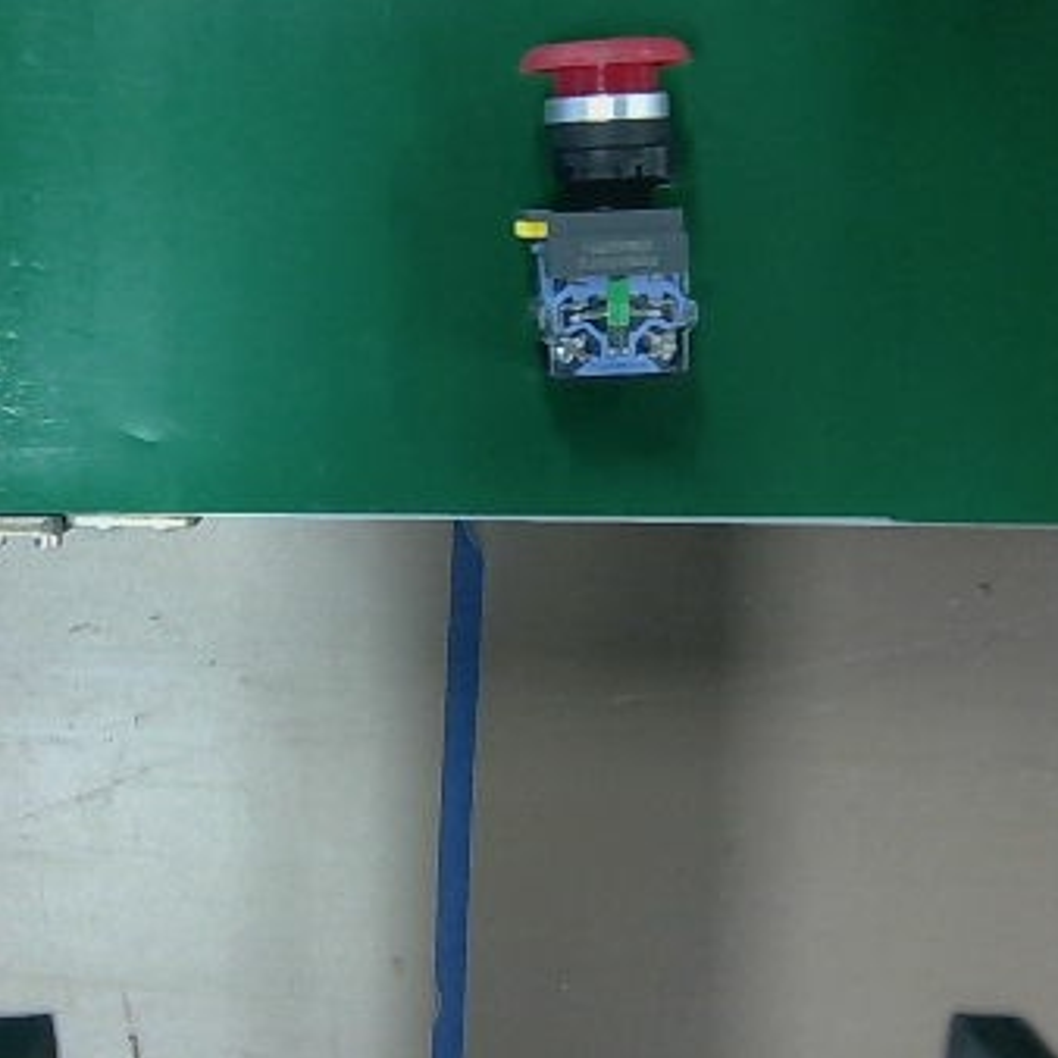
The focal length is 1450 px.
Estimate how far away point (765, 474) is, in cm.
37.4
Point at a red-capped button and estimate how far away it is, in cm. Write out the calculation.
Position in the image: (615, 64)
Endpoints: (521, 71), (686, 62)
Size in pixels = sqrt((686 - 521)^2 + (71 - 62)^2) = 165 px
Actual size ≈ 4.1 cm
Depth = focal length * actual size / size in pixels = 1450 * 4.1 / 165 = 36.0 cm
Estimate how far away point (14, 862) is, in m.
0.464
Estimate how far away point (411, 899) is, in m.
0.467
